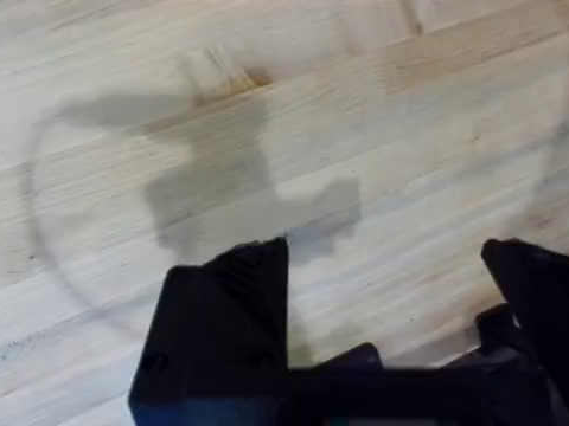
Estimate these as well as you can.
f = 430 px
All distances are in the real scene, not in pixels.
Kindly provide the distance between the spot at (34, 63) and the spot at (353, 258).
Approximately 33.7 cm

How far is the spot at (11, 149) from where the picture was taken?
Approximately 35.7 cm

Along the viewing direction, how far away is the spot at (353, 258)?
Approximately 45.1 cm

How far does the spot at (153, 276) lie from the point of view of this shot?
Approximately 40.1 cm

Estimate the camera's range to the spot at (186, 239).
Approximately 40.4 cm

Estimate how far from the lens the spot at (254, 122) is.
Approximately 40.3 cm

